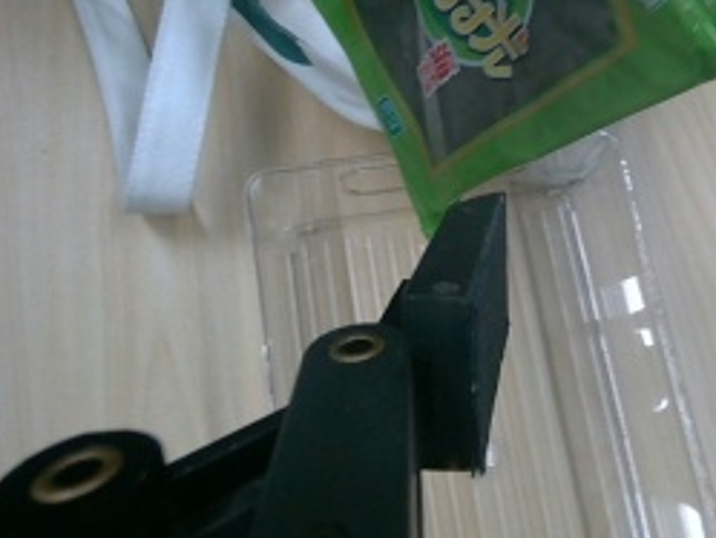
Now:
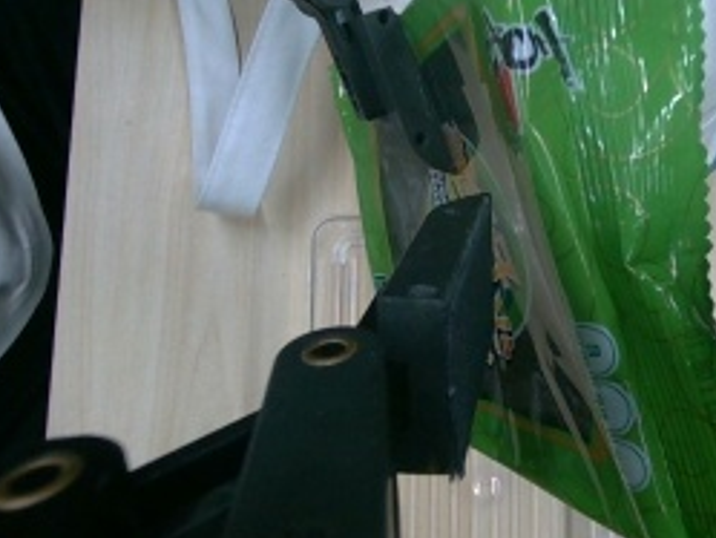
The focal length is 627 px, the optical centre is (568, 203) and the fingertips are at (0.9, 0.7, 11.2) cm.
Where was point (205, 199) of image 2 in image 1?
[133, 196]
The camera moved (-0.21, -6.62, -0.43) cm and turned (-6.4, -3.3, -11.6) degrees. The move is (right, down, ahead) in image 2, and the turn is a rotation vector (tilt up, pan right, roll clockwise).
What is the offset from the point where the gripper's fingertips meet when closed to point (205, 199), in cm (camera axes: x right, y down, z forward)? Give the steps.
Same point in image 1: (133, 196)
Lens distortion: small
With the camera's turn undone = (133, 196) rotated by (6.4, 3.3, 11.6) degrees = (195, 45)
Shift in y = 45 − 199 = -154 px
Pixels from centre = 45 − 203 = -158 px
Depth = (focal length × move down − pixels from centre × move ahead) ÷ shift = (627 × (-6.62) − (-158) × (-0.43)) ÷ (-154) = (-4150.74 − 67.94) ÷ (-154) = -4218.68 ÷ (-154) = 27.4 cm
Right of the camera = (x − centre x) × depth ÷ focal length = (205 − 568) × 27.4 ÷ 627 = -15.9 cm
Down from the camera = (y − centre y) × depth ÷ focal length = (199 − 203) × 27.4 ÷ 627 = -0.2 cm
Offset = (right, down, depth) − fingertips = (-15.9, -0.2, 27.4) − (0.9, 0.7, 11.2) = (-16.8, -0.9, 16.2) cm
Between the fingers? no
